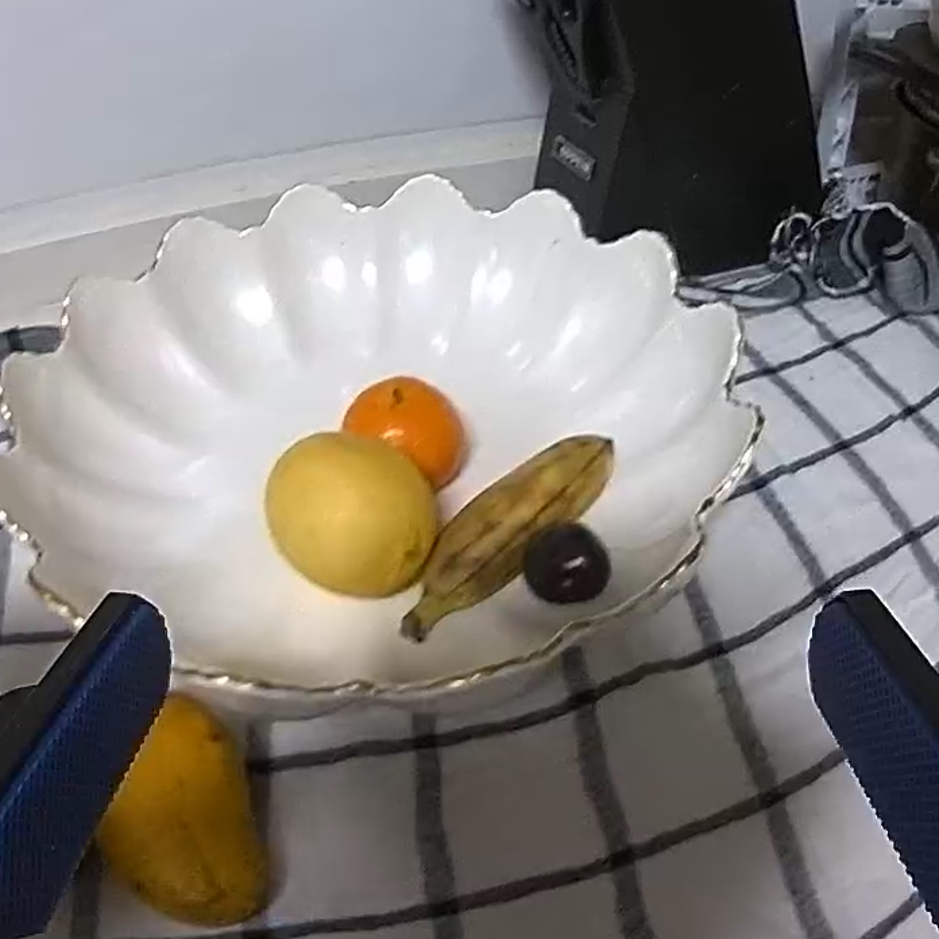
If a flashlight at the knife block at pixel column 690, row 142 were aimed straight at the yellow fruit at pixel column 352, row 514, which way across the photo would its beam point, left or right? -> left
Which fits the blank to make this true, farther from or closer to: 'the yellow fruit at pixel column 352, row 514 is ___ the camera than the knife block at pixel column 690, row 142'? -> closer to
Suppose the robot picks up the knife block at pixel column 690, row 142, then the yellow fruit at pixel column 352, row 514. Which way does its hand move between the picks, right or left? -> left
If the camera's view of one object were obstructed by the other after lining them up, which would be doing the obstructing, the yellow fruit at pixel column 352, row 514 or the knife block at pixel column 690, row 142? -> the yellow fruit
